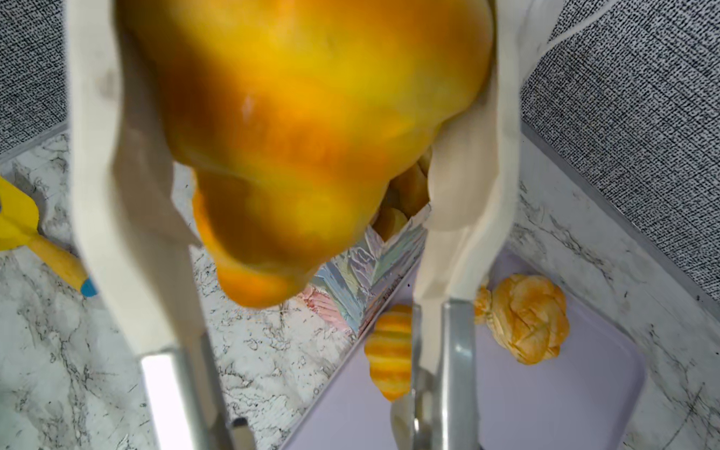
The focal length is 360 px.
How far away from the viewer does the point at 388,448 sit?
360 millimetres

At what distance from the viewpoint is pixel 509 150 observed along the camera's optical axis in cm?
7.0

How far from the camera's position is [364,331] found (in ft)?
1.283

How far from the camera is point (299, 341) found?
0.394 m

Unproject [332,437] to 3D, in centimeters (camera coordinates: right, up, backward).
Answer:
(-2.8, -20.1, -36.0)

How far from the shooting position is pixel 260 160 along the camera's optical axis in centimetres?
6.7

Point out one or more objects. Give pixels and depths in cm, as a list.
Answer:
- knotted roll [528,324]: 38.1 cm
- striped croissant [389,353]: 35.5 cm

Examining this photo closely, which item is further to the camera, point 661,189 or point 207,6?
point 661,189

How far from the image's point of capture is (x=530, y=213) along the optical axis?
1.567ft

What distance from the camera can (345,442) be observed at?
1.180 ft

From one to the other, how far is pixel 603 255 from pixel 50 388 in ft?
2.106

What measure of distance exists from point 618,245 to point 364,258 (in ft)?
1.400

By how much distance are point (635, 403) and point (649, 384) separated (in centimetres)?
3.8

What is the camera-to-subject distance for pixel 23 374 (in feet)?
1.173

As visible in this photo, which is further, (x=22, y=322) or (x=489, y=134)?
(x=22, y=322)

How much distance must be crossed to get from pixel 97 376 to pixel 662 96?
670 millimetres

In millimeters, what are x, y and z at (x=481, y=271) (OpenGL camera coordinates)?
(23, -8, -69)
